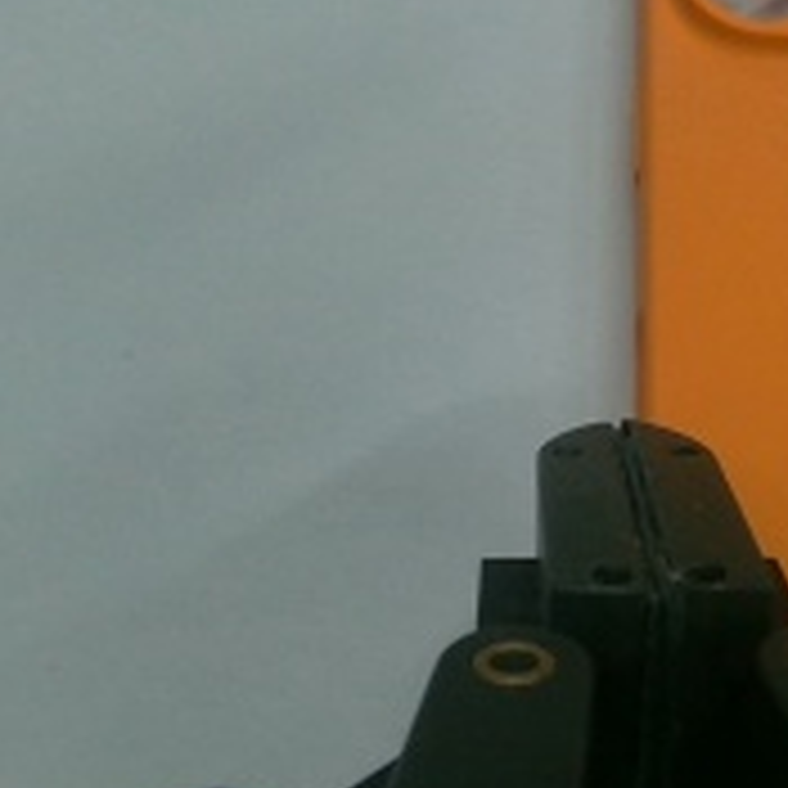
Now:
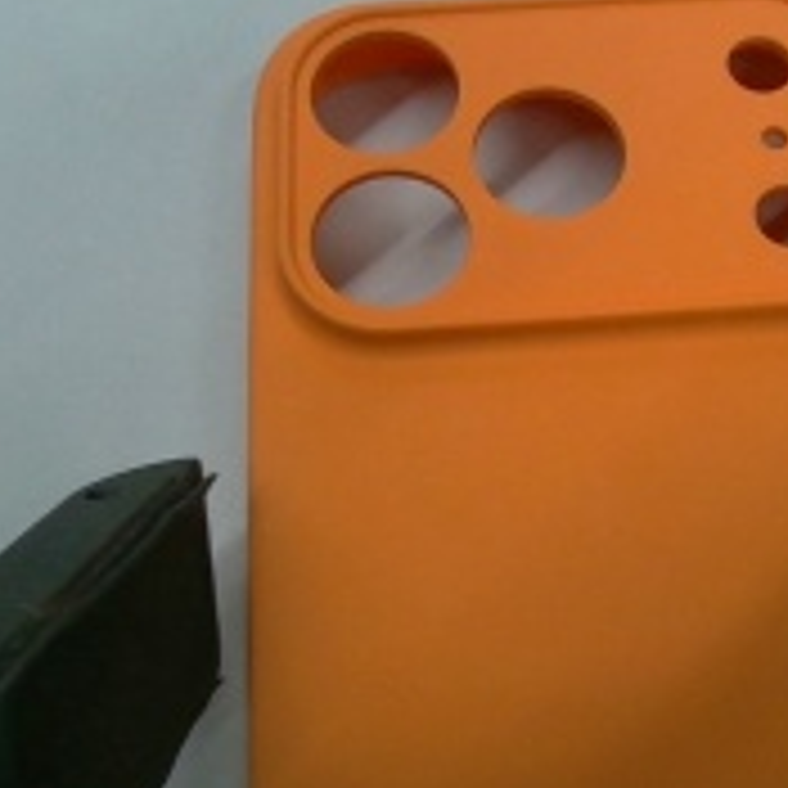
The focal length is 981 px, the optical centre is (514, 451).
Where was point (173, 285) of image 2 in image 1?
[562, 24]
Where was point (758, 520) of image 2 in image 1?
out of view
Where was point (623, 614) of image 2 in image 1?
out of view
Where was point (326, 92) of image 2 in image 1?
out of view
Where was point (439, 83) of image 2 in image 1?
out of view
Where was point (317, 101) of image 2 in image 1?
out of view
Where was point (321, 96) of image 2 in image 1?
out of view
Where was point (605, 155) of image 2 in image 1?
out of view
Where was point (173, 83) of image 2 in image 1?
out of view
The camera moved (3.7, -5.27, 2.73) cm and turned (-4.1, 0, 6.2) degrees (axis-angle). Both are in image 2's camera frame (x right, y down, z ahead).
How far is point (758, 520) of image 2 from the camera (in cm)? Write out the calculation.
Match in image 1: out of view, so can't triangulate
Depth by eye: about 9.1 cm
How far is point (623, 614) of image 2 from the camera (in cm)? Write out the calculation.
Match in image 1: out of view, so can't triangulate
Depth by eye: about 8.9 cm
